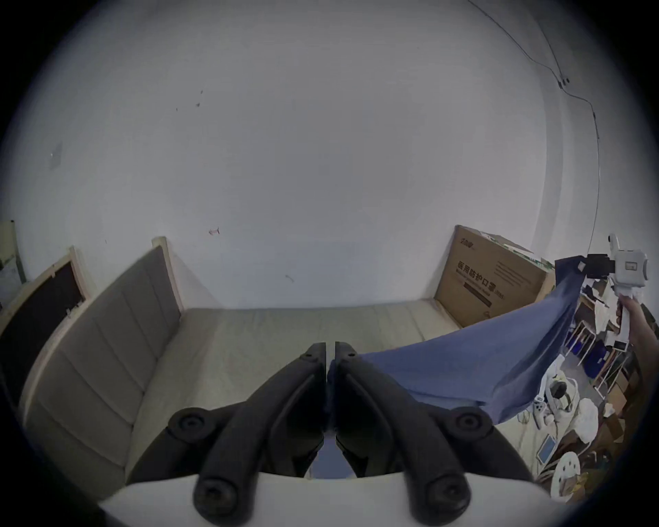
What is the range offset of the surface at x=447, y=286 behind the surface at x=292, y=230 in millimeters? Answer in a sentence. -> It's 262 mm deeper.
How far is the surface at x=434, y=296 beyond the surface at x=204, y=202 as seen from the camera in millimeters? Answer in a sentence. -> The surface at x=434, y=296 is farther by 498 mm.
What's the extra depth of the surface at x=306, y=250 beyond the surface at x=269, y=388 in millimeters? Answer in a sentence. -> I'd say 784 mm.
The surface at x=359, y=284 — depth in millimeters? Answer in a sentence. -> It's about 985 mm away.
